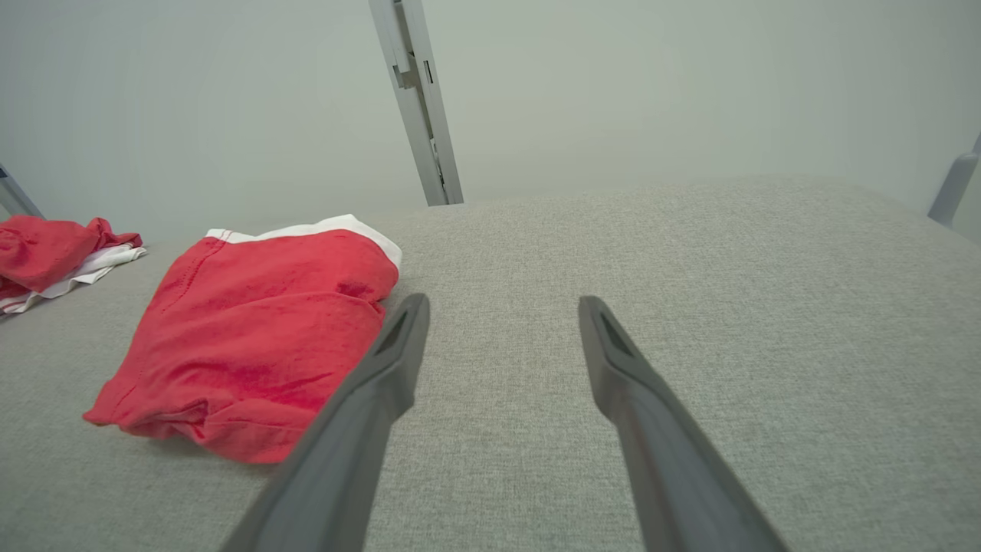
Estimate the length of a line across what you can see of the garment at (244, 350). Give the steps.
Physical span ~ 15.5 cm
Endpoints: (193, 439), (318, 223)
Span in the image = sqrt((318 - 193)**2 + (439 - 223)**2) = 250 px
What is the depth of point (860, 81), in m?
0.581
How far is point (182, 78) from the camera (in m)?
0.675
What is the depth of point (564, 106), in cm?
64.9
